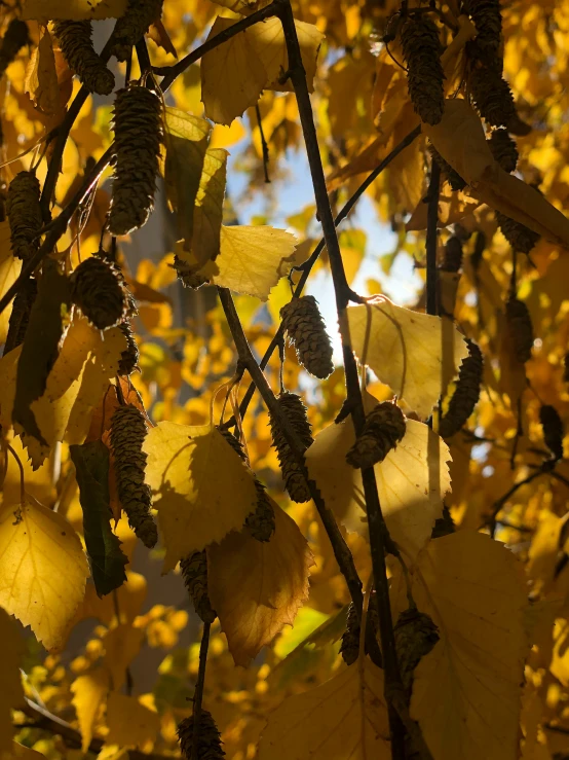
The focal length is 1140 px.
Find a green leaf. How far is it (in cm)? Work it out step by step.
Pixel: (41, 346)
Edges: (25, 432), (55, 263)
Apparent span = √((55 − 25)² + (432 − 263)²) = 172 px
Physical span ≈ 3.2 cm
Depth = focal length × physical span / apparent span = 1140 × 3.2 / 172 = 21.2 cm
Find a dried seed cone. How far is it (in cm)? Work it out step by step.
Pixel: (135, 157)
Edges: (126, 233), (141, 87)
Apparent span = √((141 − 126)² + (233 − 87)²) = 147 px
Physical span ≈ 2.9 cm
Depth = focal length × physical span / apparent span = 1140 × 2.9 / 147 = 22.5 cm
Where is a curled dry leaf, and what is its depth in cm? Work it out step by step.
Pixel: (259, 585)
Edges: (234, 659), (281, 509)
Apparent span = √((281 − 234)² + (659 − 509)²) = 157 px
Physical span ≈ 3.6 cm
Depth = focal length × physical span / apparent span = 1140 × 3.6 / 157 = 26.1 cm
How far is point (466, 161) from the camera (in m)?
0.247
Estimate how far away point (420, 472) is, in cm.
24.9
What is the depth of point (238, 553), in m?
0.259
